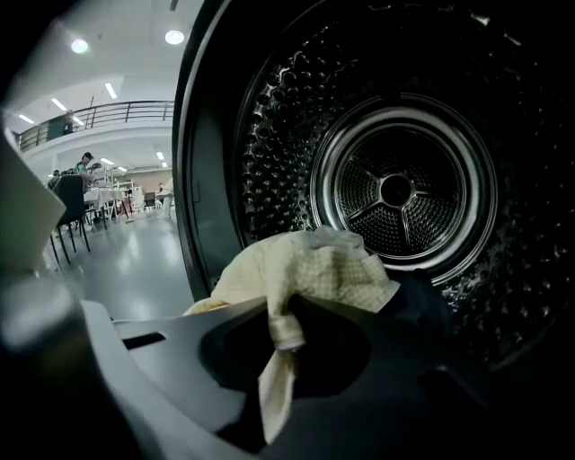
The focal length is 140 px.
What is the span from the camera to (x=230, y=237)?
0.711 ft

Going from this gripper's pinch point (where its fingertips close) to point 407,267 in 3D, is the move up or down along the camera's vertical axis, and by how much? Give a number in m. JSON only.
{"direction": "down", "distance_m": 0.070}

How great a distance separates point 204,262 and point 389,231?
494 mm

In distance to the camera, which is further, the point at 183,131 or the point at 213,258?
the point at 213,258

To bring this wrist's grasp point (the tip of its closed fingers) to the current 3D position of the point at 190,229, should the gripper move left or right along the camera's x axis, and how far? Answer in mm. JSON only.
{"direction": "left", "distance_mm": 129}

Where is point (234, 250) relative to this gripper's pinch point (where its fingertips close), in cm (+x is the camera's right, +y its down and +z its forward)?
(-8.1, -1.6, 10.8)

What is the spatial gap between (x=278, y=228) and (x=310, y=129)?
33.6 cm

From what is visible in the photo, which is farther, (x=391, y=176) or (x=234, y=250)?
(x=391, y=176)

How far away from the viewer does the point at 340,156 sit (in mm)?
441

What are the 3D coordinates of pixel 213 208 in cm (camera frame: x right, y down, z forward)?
(-11.6, -3.0, 19.9)

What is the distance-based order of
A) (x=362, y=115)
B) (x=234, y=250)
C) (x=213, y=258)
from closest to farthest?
(x=213, y=258) → (x=234, y=250) → (x=362, y=115)

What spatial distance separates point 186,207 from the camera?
0.543ft

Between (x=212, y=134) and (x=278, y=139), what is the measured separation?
0.24 m

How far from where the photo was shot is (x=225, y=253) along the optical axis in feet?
0.66

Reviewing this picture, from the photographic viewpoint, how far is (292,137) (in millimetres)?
369

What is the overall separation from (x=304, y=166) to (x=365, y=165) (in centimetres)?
21.1

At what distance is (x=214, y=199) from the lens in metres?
0.20

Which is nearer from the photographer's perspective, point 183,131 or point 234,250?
point 183,131

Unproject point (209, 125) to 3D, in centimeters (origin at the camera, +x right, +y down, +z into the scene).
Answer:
(-10.5, -14.0, 14.4)

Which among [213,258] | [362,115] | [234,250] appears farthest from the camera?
[362,115]

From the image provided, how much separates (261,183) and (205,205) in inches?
8.42

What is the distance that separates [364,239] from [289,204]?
295mm

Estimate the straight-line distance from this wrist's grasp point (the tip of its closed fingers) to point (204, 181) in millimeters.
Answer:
183

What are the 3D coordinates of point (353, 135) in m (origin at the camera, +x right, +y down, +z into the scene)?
(0.228, -0.317, 0.382)

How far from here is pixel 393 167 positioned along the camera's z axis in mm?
329

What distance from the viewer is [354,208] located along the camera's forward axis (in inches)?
17.92

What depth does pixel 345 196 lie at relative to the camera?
472 mm
